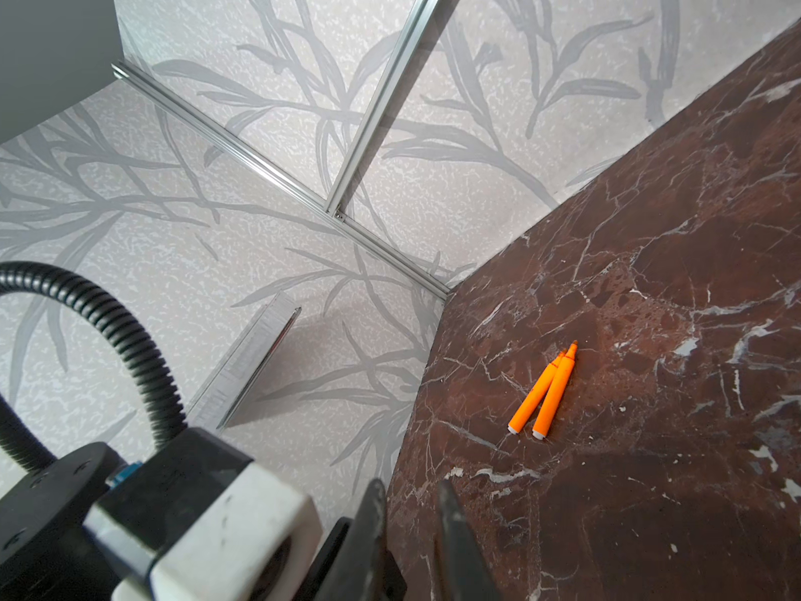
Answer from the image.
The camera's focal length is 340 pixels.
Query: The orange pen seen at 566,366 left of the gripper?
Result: nope
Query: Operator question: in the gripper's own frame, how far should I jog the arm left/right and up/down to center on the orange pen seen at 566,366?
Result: The alignment correction needed for the orange pen seen at 566,366 in gripper coordinates is 201 millimeters right and 164 millimeters down.
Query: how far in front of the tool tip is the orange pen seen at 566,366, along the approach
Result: Depth-wise, along the approach, the orange pen seen at 566,366 lies in front of the fingers by 274 millimeters.
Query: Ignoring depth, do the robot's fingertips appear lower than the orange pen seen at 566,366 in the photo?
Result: Yep.
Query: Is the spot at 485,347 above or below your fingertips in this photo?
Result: In the photo, the spot at 485,347 is above the fingertips.
